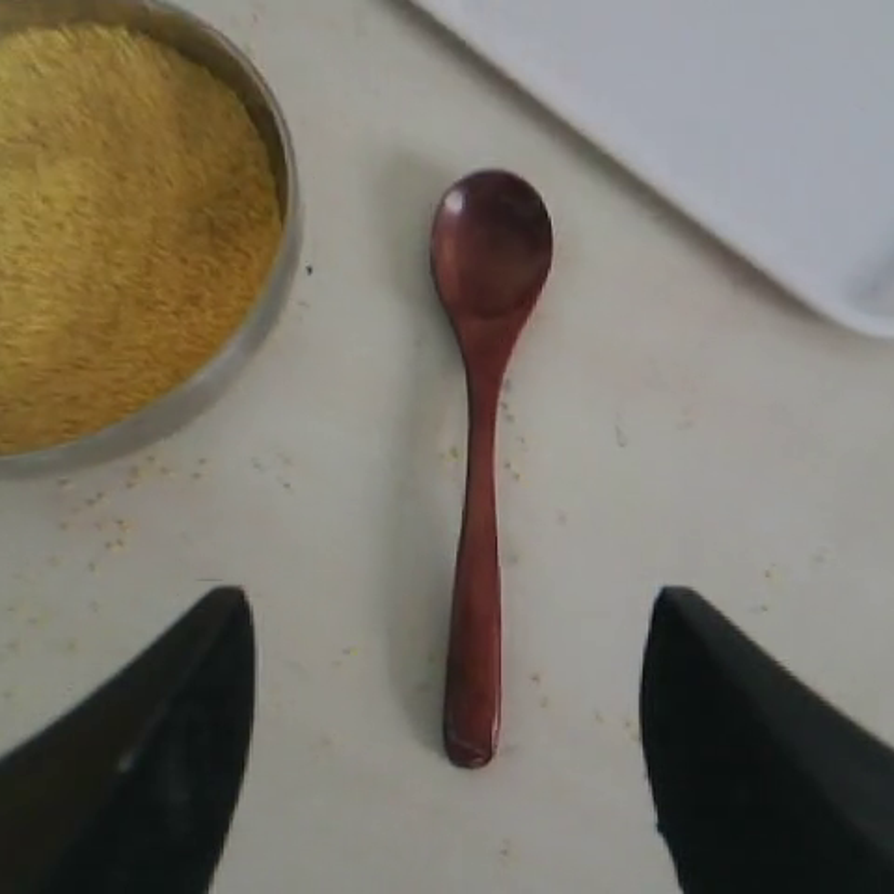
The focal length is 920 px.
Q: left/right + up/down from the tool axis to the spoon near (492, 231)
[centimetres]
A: right 1.4 cm; up 2.2 cm
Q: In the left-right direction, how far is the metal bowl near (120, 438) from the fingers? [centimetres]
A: left 8.0 cm
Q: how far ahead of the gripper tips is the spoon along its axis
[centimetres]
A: 19.4 cm
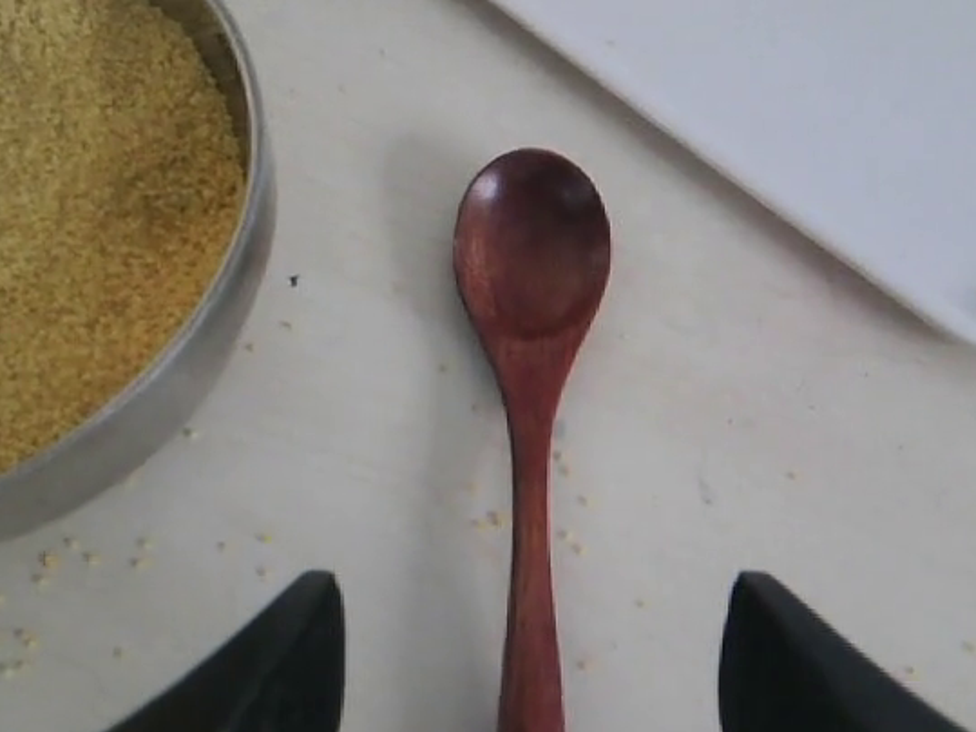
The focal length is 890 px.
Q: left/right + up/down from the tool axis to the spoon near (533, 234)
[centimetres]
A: left 0.1 cm; up 3.2 cm
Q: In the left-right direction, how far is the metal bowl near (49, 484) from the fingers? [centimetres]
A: left 7.9 cm
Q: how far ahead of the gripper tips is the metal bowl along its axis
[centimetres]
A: 3.2 cm
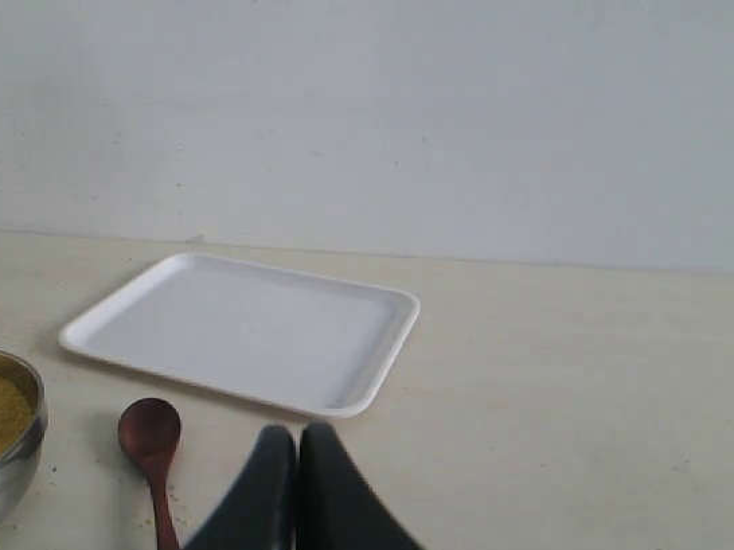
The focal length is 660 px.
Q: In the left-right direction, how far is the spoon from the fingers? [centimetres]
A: left 9.4 cm
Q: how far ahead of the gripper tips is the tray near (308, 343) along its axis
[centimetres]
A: 38.3 cm
